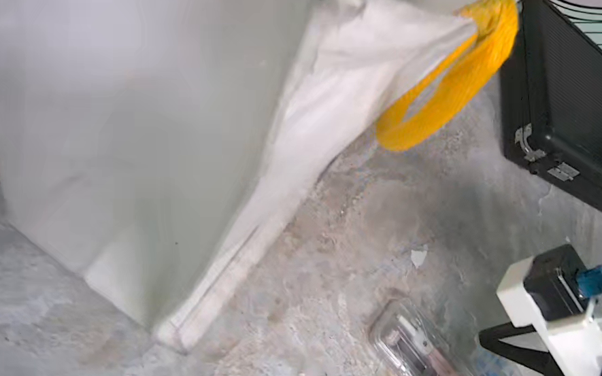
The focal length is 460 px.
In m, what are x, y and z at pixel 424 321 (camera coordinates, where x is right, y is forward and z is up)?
(0.103, 0.370, -0.106)

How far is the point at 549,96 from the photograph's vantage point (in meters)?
0.467

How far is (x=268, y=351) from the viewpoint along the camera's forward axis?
12.29 inches

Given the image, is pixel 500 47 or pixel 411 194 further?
pixel 411 194

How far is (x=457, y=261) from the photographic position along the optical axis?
41.0 cm

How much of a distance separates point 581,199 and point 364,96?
0.514 m

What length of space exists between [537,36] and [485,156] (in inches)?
6.11

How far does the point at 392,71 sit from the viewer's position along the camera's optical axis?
150mm

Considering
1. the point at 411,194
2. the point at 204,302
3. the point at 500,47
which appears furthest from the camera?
the point at 411,194

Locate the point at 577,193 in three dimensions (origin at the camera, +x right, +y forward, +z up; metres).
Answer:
(0.349, 0.520, -0.003)

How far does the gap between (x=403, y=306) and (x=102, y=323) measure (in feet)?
0.678

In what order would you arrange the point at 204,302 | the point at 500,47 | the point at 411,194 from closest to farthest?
the point at 500,47 → the point at 204,302 → the point at 411,194

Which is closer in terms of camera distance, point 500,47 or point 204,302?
point 500,47

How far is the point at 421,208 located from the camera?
0.414 metres

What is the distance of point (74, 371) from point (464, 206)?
1.090 feet

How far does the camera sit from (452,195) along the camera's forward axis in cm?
43.9

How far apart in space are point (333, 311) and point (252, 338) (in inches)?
2.47

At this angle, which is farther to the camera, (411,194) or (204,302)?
(411,194)

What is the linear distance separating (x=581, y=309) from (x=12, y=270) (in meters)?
0.298

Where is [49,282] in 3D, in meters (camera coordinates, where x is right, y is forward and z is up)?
(-0.126, 0.284, -0.049)

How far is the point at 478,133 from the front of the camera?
48.8 centimetres

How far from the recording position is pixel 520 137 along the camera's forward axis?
47.3cm

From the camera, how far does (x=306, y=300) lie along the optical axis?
33.6 centimetres
